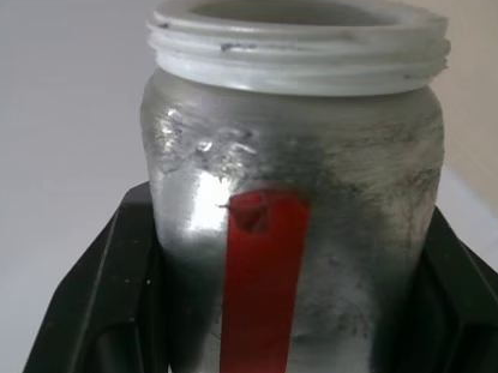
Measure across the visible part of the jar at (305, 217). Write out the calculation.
True span ≈ 3.7 cm
Edge pixels: (155, 210), (427, 223)
Apparent span = √((427 − 155)² + (223 − 210)²) = 272 px
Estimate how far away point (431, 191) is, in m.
0.063
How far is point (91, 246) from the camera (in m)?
0.070
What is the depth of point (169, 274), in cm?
6.9
